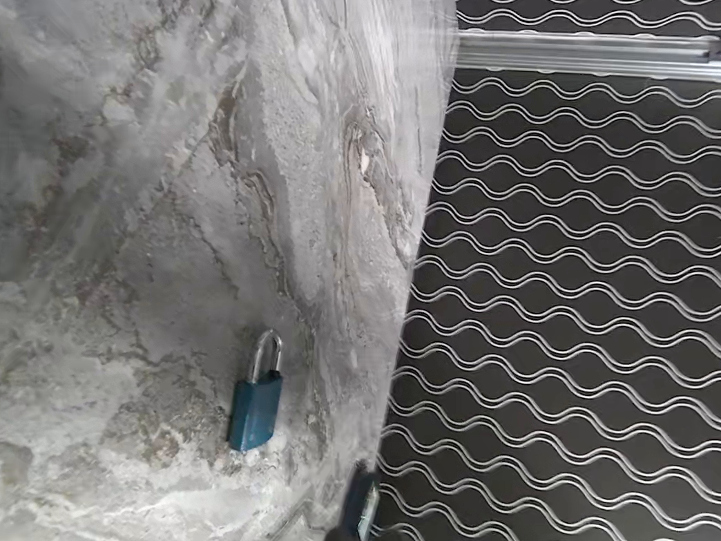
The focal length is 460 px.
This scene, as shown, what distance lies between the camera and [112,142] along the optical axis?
6.24 inches

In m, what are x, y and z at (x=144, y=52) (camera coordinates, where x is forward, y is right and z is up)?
(0.166, -0.074, 0.070)

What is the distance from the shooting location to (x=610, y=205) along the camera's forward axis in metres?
0.663

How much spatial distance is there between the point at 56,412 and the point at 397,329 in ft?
1.654

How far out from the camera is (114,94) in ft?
0.514

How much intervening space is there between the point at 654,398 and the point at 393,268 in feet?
1.247

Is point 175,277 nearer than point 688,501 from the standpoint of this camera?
Yes

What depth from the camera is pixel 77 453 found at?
0.532 feet

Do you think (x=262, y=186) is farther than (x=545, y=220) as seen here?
No

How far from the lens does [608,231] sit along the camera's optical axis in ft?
2.151

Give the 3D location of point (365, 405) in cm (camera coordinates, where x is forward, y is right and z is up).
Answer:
(53.2, 0.6, -14.6)

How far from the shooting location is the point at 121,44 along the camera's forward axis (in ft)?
0.512

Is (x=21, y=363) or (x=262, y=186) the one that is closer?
(x=21, y=363)

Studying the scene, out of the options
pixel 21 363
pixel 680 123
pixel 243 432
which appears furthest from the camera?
pixel 680 123

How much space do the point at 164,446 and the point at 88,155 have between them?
0.121 meters

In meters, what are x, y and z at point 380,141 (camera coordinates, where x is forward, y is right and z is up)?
(0.429, 0.018, 0.109)

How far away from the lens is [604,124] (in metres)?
0.694

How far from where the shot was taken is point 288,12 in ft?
0.819

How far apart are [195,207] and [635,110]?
706mm

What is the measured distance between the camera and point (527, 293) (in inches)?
26.25

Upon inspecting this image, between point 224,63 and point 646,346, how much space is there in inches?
24.43

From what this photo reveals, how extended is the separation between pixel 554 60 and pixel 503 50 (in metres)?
0.080

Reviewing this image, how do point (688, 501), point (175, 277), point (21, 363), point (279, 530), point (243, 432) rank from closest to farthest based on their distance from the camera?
point (21, 363) < point (175, 277) < point (243, 432) < point (279, 530) < point (688, 501)
